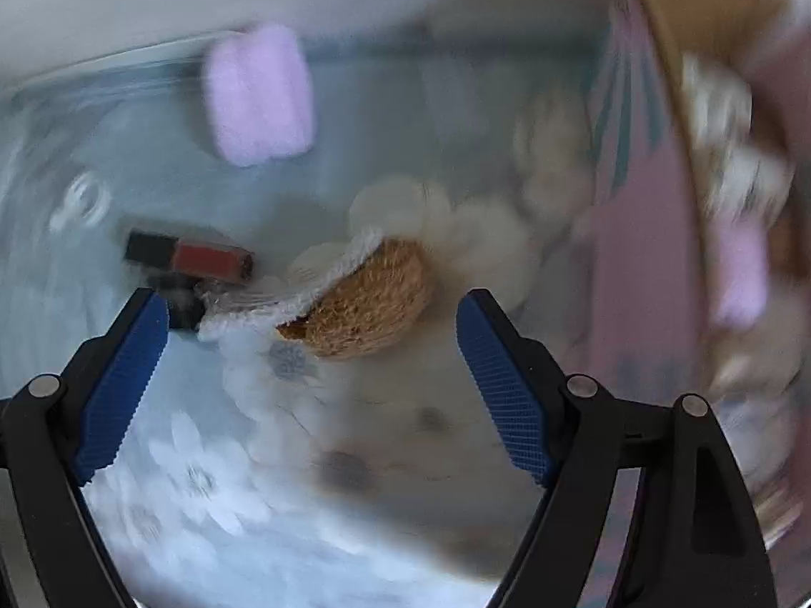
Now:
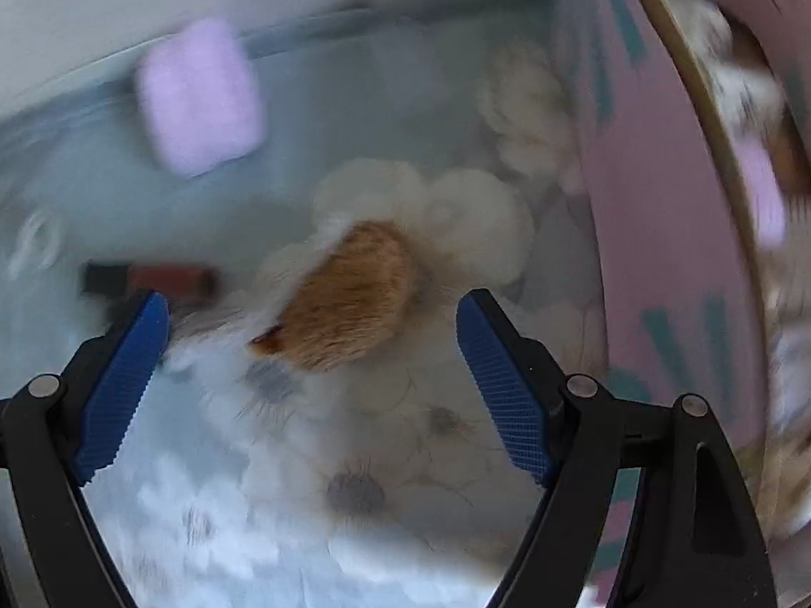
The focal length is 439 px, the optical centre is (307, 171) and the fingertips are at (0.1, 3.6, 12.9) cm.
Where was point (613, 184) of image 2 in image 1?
[615, 238]
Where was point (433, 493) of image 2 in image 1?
[412, 480]
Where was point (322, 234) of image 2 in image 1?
[354, 243]
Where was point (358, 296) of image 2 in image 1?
[378, 302]
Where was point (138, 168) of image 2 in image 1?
[193, 149]
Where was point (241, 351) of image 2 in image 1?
[267, 332]
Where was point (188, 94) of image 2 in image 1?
[250, 93]
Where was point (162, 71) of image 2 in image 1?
[227, 67]
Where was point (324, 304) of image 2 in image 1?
[347, 305]
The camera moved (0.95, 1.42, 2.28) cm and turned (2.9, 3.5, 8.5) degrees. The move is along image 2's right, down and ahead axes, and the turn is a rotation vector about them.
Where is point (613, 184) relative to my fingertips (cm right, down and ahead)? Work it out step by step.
Same point in image 1: (615, 238)
Lens distortion: too large to triangulate
Depth ≈ 13.9 cm
Right of the camera ≈ 11.8 cm
Down from the camera ≈ 0.5 cm
From the fingertips = (right, down, depth) - fingertips = (11.8, 0.5, 13.9) - (0.1, 3.6, 12.9) = (11.7, -3.1, 1.0) cm
Between the fingers? no
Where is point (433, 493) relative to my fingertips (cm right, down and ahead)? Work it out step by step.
Same point in image 1: (412, 480)
Lens distortion: too large to triangulate
Depth ≈ 14.4 cm
Right of the camera ≈ 5.4 cm
Down from the camera ≈ 13.7 cm
From the fingertips = (right, down, depth) - fingertips = (5.4, 13.7, 14.4) - (0.1, 3.6, 12.9) = (5.3, 10.1, 1.5) cm
Between the fingers? no
